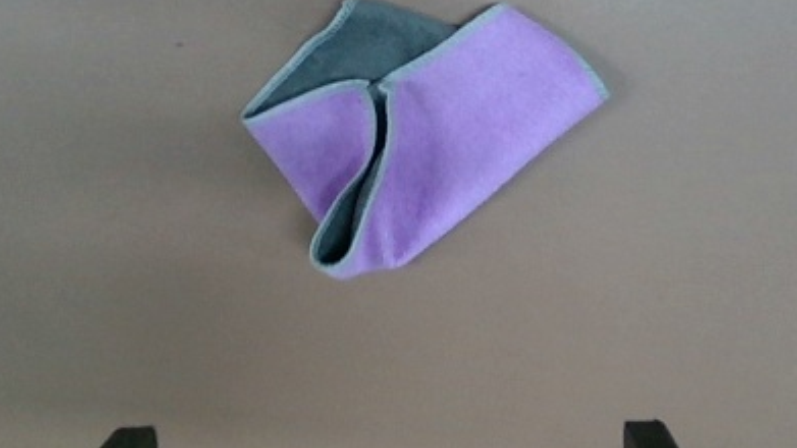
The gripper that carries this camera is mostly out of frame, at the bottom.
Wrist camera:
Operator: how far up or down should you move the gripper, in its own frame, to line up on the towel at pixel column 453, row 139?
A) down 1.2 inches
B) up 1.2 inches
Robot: B
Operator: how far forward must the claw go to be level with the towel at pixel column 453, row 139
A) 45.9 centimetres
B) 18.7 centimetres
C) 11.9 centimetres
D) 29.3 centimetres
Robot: D
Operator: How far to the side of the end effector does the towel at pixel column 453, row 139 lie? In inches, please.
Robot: right 0.7 inches
